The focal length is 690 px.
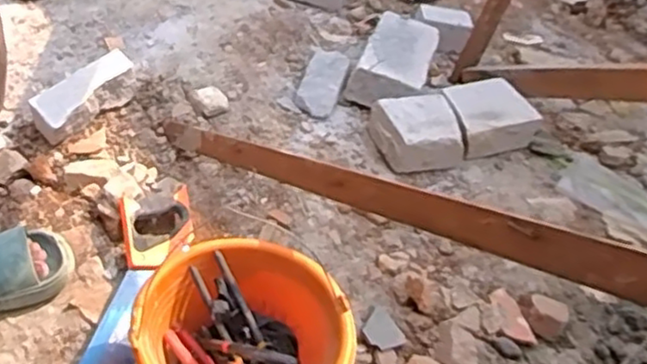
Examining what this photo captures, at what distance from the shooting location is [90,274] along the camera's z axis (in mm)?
986

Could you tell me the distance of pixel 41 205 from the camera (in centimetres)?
108.5

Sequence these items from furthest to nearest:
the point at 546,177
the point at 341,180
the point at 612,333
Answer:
the point at 546,177
the point at 612,333
the point at 341,180

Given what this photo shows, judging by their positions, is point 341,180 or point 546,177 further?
point 546,177

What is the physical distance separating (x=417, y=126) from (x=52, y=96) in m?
0.643

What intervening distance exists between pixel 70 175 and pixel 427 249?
23.73 inches

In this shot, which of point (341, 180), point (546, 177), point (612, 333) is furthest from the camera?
point (546, 177)

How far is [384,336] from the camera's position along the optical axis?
1.009 meters

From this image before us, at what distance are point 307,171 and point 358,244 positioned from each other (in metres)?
0.275

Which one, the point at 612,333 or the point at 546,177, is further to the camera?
the point at 546,177

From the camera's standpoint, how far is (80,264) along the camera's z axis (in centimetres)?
99.3

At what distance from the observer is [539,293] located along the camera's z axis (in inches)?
44.25

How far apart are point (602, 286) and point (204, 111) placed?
82.6 cm

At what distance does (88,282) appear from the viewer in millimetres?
975

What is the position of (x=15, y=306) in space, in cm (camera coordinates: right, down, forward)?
(-45.1, 18.5, 93.8)

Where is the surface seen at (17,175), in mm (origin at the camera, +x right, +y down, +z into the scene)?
(-529, -11, 1107)

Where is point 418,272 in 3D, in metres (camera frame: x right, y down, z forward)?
(0.133, 0.139, 1.115)

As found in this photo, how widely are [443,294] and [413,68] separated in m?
0.501

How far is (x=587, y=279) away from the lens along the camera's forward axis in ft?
2.015

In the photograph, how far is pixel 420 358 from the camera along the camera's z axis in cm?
98.3

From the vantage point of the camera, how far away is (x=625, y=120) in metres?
1.562

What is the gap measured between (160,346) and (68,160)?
46.4 centimetres
